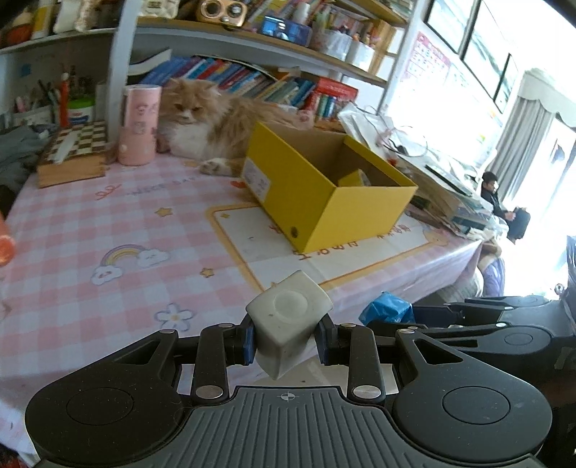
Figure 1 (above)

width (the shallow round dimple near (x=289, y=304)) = 15 millimeters
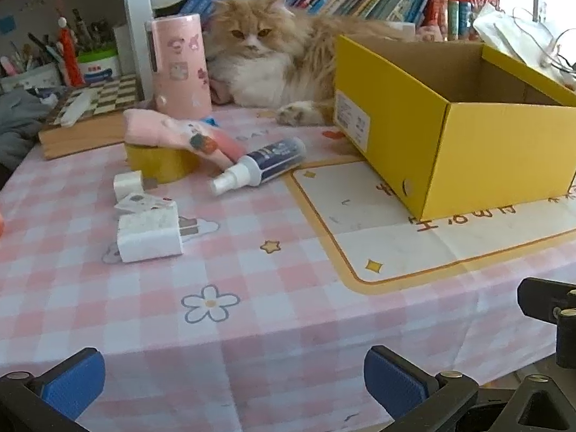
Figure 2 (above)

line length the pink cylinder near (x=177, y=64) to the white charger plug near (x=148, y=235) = 330 millimeters
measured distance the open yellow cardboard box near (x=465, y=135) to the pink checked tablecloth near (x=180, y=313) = 261 millimeters
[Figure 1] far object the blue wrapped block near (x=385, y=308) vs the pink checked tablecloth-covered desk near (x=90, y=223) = The pink checked tablecloth-covered desk
